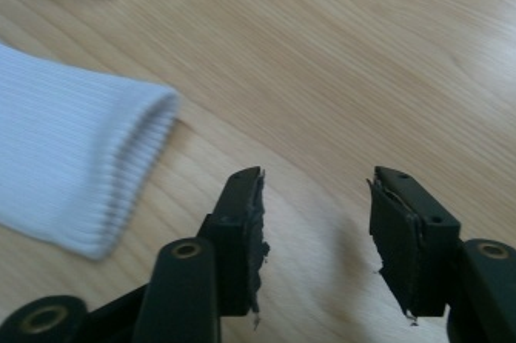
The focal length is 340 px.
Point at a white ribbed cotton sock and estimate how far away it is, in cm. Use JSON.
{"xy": [65, 125], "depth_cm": 13.7}
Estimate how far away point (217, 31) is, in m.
0.167
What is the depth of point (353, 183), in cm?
13.7
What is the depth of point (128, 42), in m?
0.162
